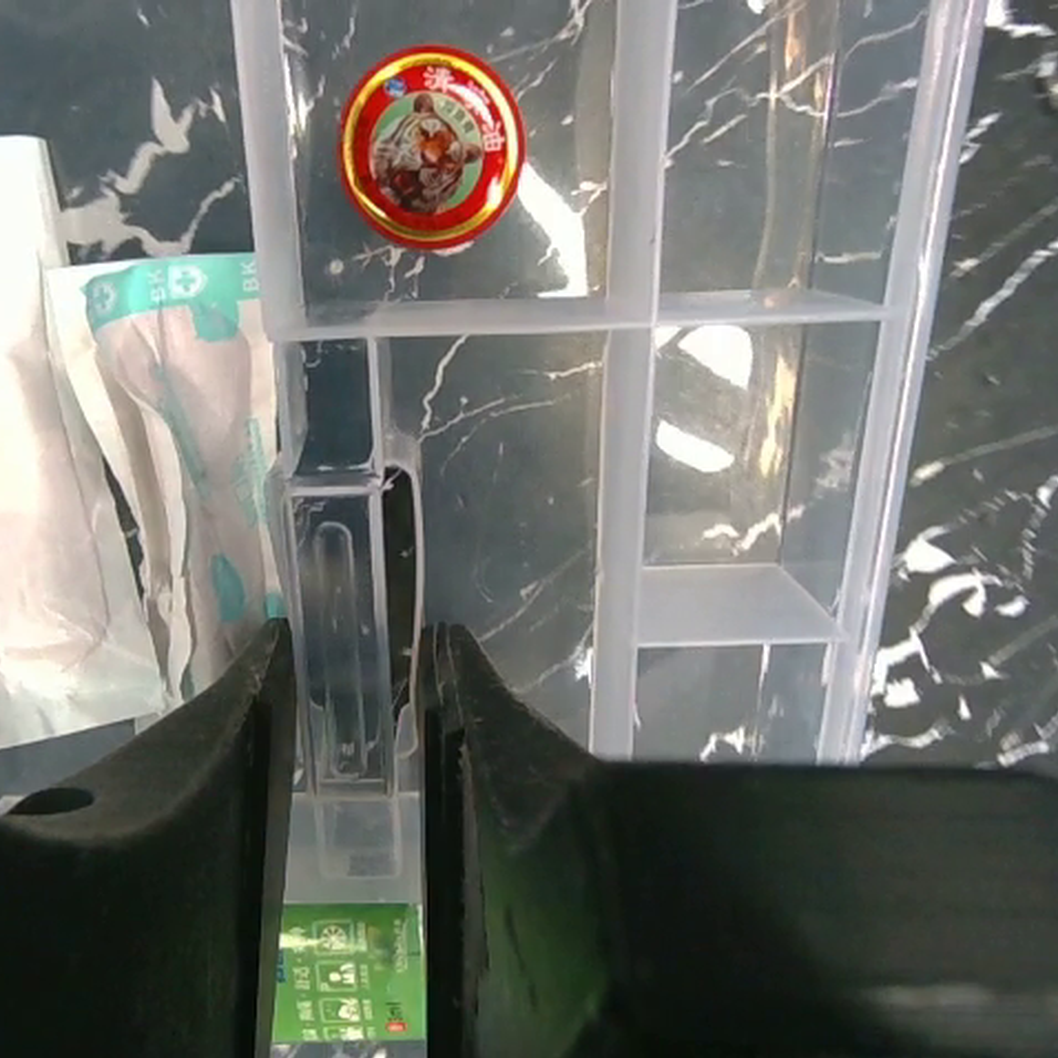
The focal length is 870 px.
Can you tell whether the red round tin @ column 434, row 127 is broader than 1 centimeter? yep
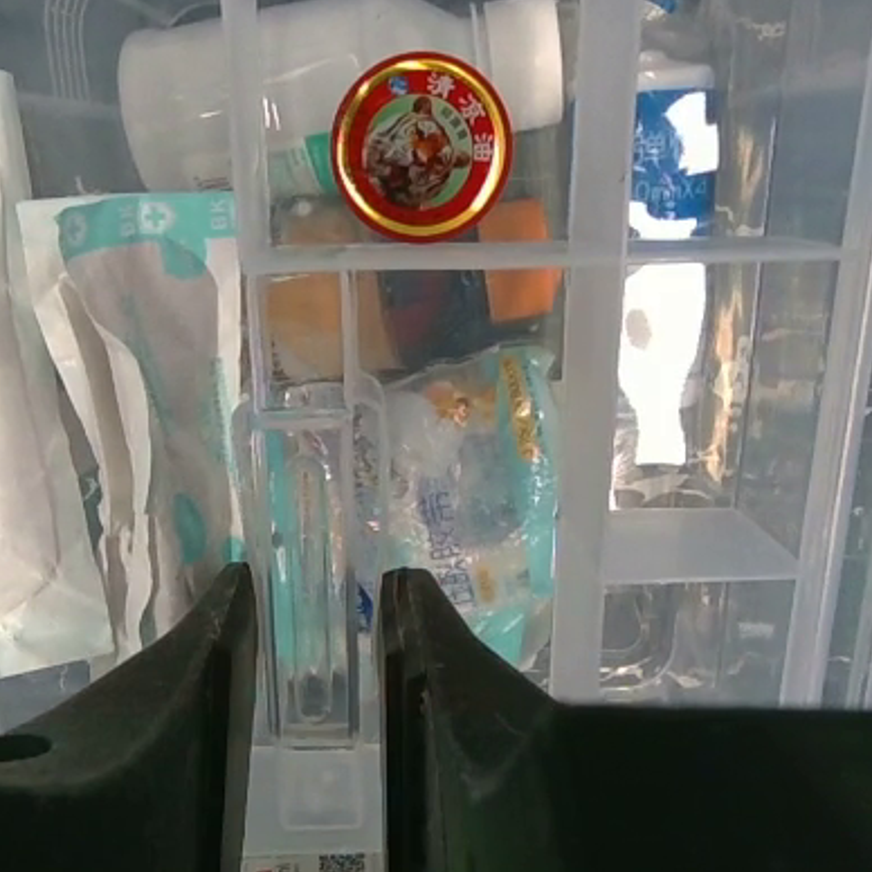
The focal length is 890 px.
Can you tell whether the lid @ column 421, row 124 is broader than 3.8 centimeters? nope
